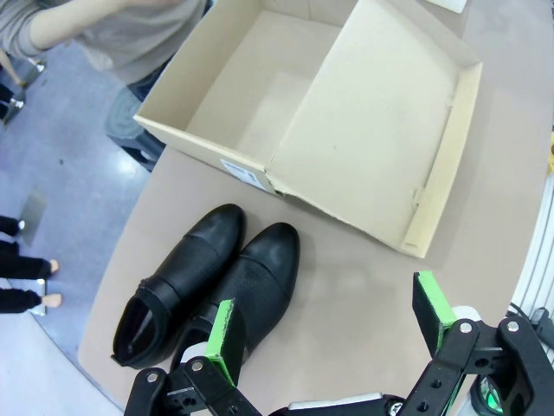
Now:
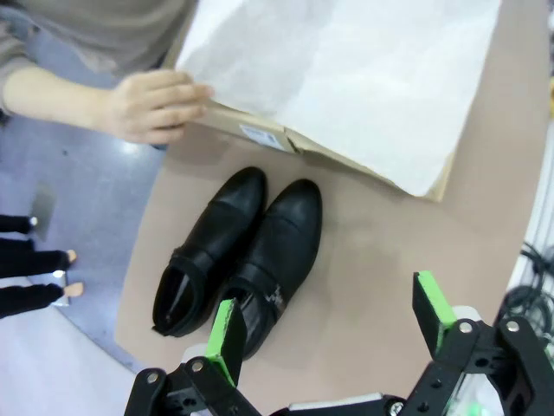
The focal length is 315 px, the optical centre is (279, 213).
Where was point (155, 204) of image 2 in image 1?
[132, 230]
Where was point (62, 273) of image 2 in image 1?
[43, 282]
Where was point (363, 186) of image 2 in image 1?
[345, 236]
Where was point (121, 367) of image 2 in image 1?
[90, 386]
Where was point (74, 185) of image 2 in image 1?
[65, 195]
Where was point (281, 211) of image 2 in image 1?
[256, 253]
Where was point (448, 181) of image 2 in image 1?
[436, 237]
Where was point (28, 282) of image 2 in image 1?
[8, 284]
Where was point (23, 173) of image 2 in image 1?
[18, 175]
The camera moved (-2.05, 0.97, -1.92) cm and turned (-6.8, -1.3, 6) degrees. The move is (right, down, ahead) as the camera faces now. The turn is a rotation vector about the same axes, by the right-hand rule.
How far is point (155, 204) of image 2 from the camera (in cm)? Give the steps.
Match in image 1: (132, 230)
Lens distortion: too large to triangulate
Estimated depth ≈ 51.5 cm
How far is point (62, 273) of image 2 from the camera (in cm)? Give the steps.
Match in image 1: (43, 282)
Lens distortion: too large to triangulate
Estimated depth ≈ 169.8 cm
